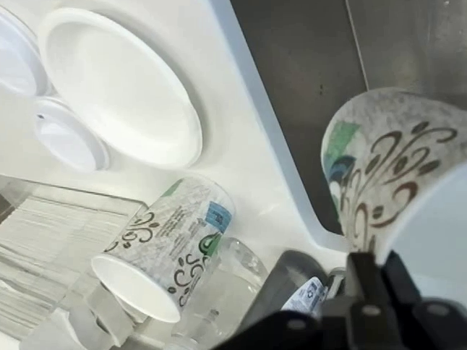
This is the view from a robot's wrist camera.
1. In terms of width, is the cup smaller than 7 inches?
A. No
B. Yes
B
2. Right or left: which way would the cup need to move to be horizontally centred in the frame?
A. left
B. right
B
